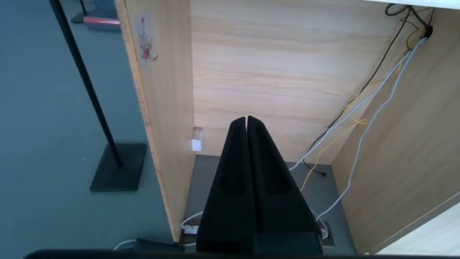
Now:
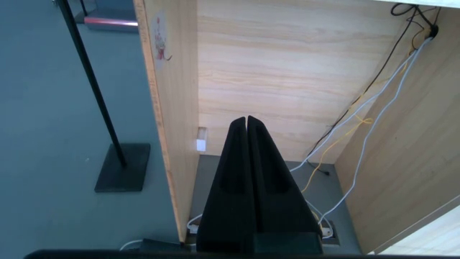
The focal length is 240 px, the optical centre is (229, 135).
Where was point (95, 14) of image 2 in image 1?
[94, 13]
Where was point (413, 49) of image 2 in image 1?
[408, 49]
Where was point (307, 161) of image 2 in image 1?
[304, 162]
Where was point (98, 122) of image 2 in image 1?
[94, 122]
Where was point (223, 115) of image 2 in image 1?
[219, 115]
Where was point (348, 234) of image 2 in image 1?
[344, 236]
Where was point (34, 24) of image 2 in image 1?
[33, 23]
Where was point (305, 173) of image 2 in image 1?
[301, 173]
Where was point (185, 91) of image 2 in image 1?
[178, 91]
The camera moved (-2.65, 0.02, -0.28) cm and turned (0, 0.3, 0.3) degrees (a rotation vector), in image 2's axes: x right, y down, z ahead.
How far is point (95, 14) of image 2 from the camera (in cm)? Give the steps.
Same point in image 1: (94, 13)
Lens distortion: small
Without the rotation = (94, 13) rotated by (0, -0.3, -0.3) degrees = (92, 13)
Disparity in x = 92 - 95 = -3 px, too small to triangulate
Depth: about 191.9 cm
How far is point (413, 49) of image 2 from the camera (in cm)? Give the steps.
Same point in image 1: (408, 49)
Lens distortion: small
Without the rotation = (408, 49) rotated by (0, -0.3, -0.3) degrees = (406, 48)
Disparity in x = 406 - 413 = -7 px, too small to triangulate
Depth: about 80.2 cm
